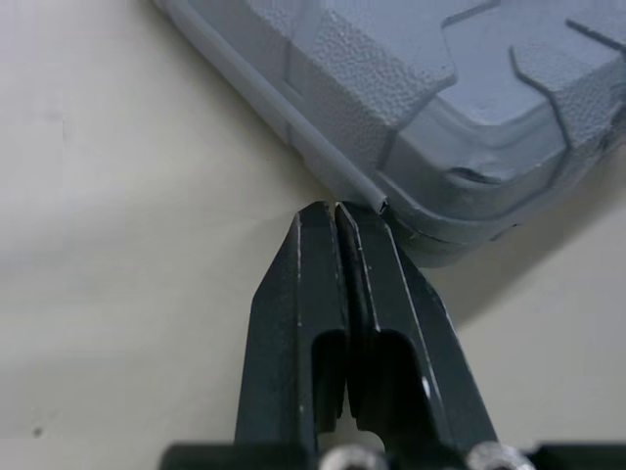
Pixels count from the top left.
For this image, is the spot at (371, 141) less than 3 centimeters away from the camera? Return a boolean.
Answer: False
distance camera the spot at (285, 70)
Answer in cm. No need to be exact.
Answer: 9 centimeters.
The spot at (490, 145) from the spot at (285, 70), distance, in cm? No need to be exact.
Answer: 5 centimeters.
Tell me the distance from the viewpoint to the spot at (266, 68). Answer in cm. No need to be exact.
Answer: 9 centimeters.
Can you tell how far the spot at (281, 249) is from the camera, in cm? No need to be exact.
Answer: 7 centimeters.
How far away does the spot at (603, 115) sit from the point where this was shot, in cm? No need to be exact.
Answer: 8 centimeters.
